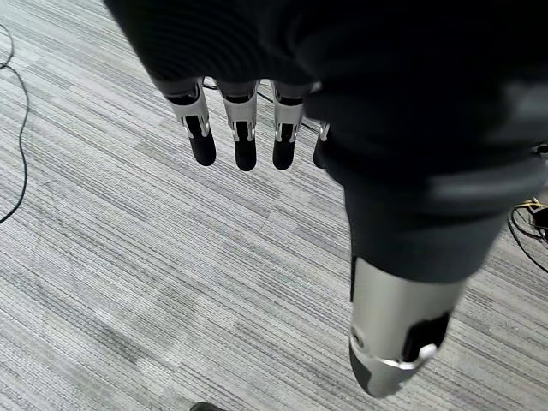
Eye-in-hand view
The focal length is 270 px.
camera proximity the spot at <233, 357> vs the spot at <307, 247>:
the spot at <233, 357>
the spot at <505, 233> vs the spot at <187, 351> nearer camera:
the spot at <187, 351>
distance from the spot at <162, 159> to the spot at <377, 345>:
76.5 centimeters
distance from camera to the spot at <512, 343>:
64.2 centimeters
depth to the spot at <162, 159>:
72.8 centimeters
